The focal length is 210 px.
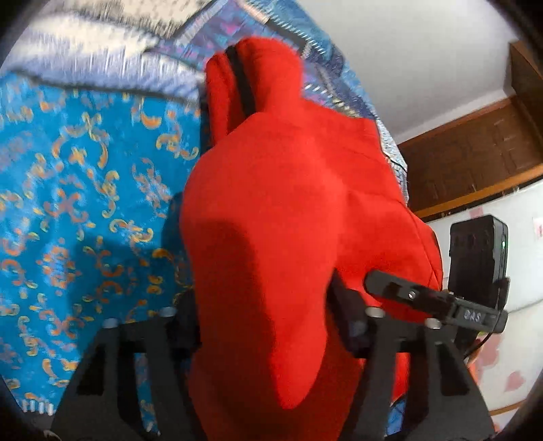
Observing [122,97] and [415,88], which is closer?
[122,97]

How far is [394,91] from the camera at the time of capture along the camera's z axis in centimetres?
126.1

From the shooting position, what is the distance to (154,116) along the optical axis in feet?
0.372

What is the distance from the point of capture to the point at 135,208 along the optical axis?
0.357 ft

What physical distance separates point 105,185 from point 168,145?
5.0cm

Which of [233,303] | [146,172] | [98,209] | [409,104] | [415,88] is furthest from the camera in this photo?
[409,104]

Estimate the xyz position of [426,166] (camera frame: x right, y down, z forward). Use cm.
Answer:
(150.8, -51.4, 158.6)

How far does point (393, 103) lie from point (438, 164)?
2.373 ft

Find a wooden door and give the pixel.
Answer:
(474, 153)

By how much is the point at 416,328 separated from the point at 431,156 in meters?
2.216

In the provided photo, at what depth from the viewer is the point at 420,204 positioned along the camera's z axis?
1604mm

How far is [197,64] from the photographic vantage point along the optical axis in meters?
0.138

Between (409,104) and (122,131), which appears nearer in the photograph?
(122,131)

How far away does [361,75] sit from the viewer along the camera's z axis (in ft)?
3.846

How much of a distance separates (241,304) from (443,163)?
7.245 ft

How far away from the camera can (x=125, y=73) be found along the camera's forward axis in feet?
0.316

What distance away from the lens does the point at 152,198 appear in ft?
0.382

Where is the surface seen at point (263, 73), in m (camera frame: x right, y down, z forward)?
(-0.006, -0.101, 0.120)
